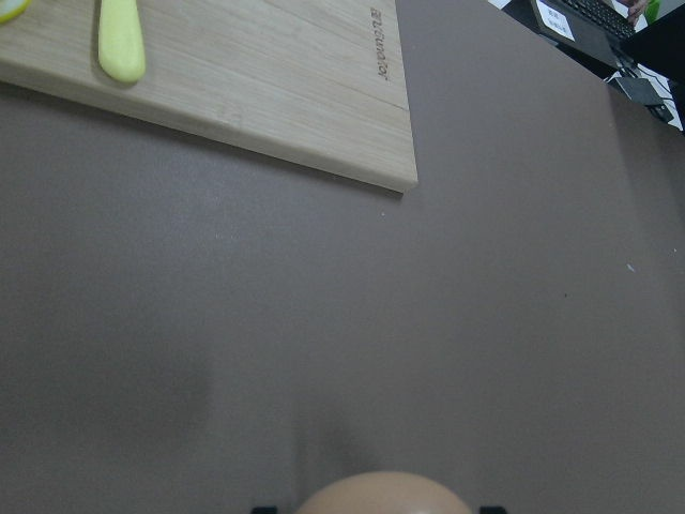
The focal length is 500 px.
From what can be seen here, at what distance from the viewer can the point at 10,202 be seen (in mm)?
222

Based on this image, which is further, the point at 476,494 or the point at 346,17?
the point at 346,17

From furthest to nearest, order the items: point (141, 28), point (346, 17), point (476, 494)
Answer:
1. point (346, 17)
2. point (476, 494)
3. point (141, 28)

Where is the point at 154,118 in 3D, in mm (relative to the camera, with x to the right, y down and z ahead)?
(-101, -76, 268)

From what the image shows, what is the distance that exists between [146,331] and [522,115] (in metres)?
0.44

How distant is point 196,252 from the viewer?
0.27 metres

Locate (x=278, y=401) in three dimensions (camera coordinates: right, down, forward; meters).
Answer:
(-0.034, 0.075, 0.263)

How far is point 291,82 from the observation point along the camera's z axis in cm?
32.2

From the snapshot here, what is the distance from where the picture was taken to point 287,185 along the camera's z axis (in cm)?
31.4

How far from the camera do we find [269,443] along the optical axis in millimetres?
252

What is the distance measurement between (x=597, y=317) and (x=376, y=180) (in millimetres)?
273

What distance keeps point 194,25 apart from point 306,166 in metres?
0.10

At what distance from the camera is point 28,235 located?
22.2 centimetres

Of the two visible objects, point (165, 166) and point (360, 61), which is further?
point (360, 61)

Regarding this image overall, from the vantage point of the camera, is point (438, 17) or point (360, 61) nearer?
point (360, 61)

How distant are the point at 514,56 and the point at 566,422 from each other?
38.9 centimetres

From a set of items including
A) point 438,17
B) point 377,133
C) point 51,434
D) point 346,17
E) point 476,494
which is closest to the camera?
point 51,434

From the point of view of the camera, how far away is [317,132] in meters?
0.32

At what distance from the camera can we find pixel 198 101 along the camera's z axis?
0.908 ft

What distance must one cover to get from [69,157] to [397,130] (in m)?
0.22

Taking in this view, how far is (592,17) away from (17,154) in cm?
106.9

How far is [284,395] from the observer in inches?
10.47

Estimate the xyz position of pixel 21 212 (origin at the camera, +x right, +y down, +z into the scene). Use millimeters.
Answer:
(-144, -21, 223)
